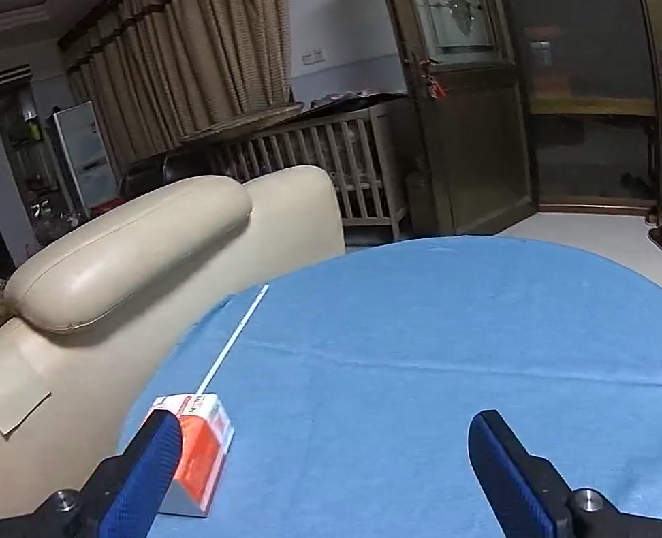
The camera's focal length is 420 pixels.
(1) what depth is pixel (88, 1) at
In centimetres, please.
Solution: 299.4
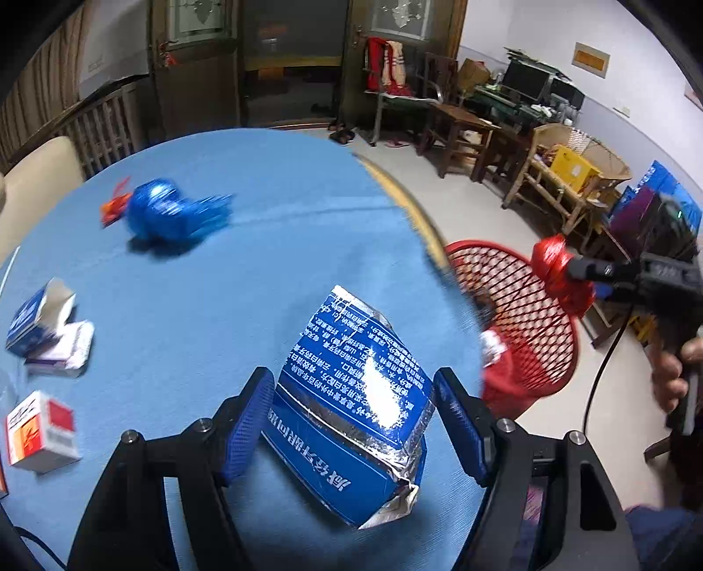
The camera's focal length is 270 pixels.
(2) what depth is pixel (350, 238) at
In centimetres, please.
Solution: 25.3
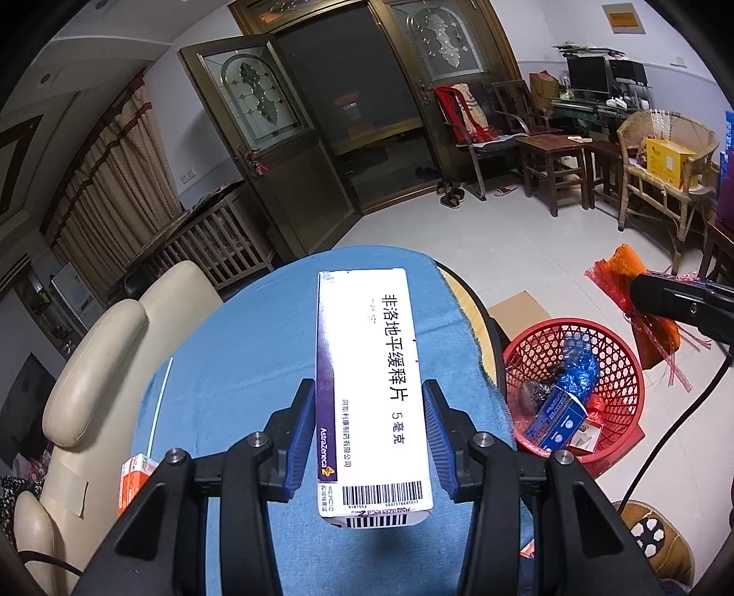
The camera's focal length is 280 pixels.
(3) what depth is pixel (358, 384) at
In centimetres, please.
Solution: 10.5
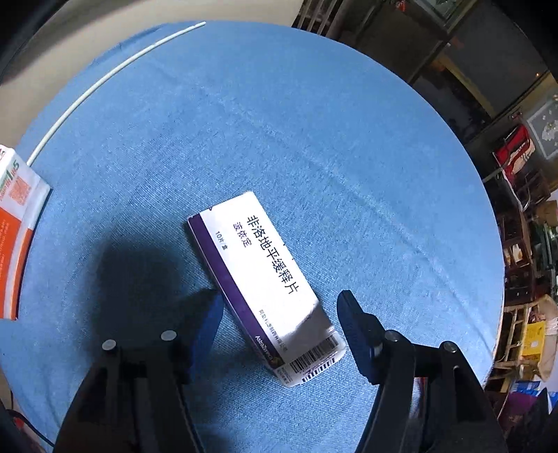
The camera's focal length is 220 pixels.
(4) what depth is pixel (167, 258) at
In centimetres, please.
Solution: 11.4
